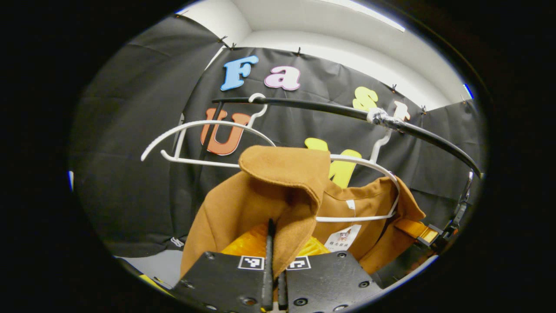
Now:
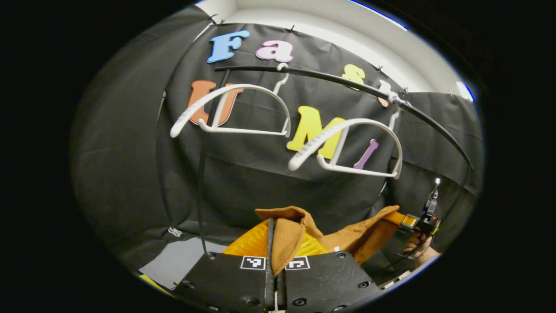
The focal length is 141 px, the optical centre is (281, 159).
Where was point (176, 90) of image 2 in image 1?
[192, 116]
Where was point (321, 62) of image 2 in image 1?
[330, 87]
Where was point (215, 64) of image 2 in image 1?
[227, 93]
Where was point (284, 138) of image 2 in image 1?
hidden
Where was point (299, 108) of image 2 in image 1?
[306, 141]
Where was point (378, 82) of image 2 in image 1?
[393, 104]
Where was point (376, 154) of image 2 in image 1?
hidden
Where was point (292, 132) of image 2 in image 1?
hidden
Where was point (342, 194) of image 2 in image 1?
hidden
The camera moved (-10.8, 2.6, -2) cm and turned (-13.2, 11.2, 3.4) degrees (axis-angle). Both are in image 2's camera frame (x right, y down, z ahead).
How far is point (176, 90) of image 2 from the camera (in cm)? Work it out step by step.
Same point in image 1: (192, 116)
Lens distortion: too large to triangulate
Estimated depth ≈ 50.3 cm
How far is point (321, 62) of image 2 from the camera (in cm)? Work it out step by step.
Same point in image 1: (330, 87)
Lens distortion: too large to triangulate
Estimated depth ≈ 59.8 cm
